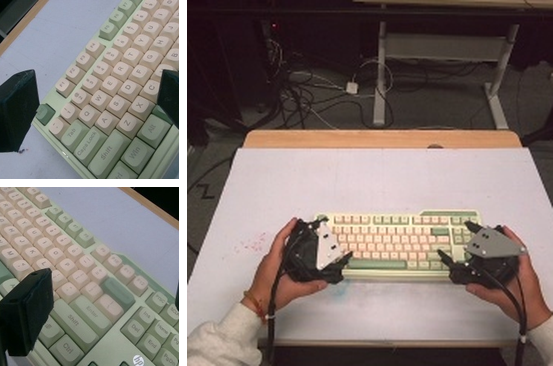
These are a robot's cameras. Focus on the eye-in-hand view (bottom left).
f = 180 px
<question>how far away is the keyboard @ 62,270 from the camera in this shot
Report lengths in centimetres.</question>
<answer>~19 cm</answer>
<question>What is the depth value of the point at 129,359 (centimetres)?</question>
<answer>~15 cm</answer>
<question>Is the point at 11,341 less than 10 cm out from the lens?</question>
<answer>Yes</answer>
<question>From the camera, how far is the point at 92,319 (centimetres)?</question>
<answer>~16 cm</answer>
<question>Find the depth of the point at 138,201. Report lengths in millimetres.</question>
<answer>~443 mm</answer>
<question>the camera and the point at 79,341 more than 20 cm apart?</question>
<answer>No</answer>
